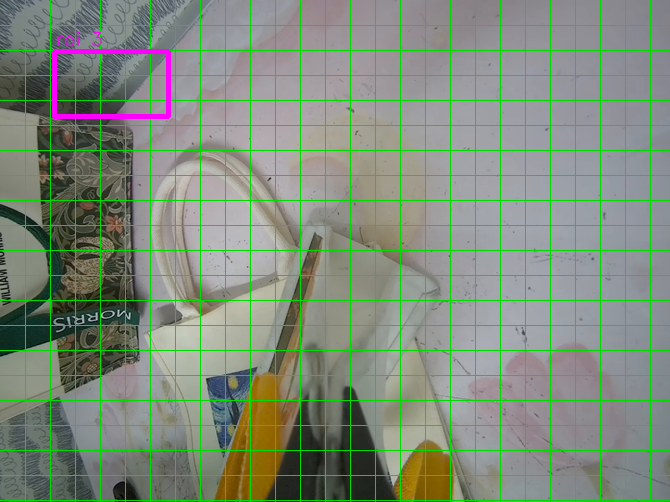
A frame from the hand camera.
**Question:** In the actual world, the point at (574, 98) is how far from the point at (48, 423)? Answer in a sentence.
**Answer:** The point at (48, 423) lies at a distance from the point at (574, 98) of about 99.4 centimetres.

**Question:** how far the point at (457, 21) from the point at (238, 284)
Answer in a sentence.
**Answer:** Measured in 3D, the distance from the point at (457, 21) to the point at (238, 284) is 33.5 centimetres.

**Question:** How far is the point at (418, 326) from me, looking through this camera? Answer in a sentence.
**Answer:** From the viewpoint of this photo, the point at (418, 326) is 27.3 centimetres away.

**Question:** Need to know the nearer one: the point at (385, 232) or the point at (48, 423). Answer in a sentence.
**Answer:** Looking at the point at (385, 232) and the point at (48, 423), the camera sits closer to the point at (385, 232).

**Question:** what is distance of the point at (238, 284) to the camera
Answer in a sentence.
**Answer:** The point at (238, 284) lies at roughly 35.6 centimetres from the camera.

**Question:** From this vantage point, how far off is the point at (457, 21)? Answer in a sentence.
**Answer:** Along the camera's viewing axis, the point at (457, 21) is 23.2 centimetres out.

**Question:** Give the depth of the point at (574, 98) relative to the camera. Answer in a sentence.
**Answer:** From where the picture was taken, the point at (574, 98) is about 21.3 centimetres away.

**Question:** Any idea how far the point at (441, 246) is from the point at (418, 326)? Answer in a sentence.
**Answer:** Between the point at (441, 246) and the point at (418, 326), the distance is 7.4 centimetres.

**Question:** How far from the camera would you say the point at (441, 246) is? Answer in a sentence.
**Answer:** The camera is separated from the point at (441, 246) by 26.2 centimetres.

